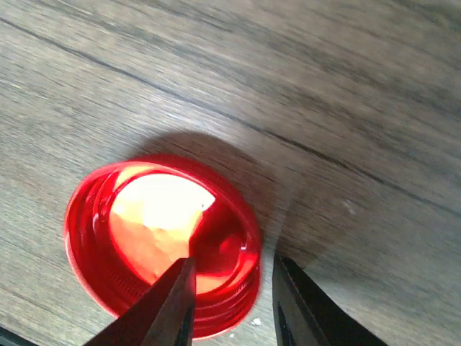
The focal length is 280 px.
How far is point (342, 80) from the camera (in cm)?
6.7
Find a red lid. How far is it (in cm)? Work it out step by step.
Position in the image: (148, 212)
Edge pixels: (66, 212), (259, 268)
Size in pixels = sqrt((259 - 66)^2 + (268 - 212)^2) = 201 px
Actual size: about 6.8 cm
Distance from the camera = focal length * actual size / size in pixels = 280 * 6.8 / 201 = 9.5 cm
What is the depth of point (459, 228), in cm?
7.4
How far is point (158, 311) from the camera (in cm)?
6.1
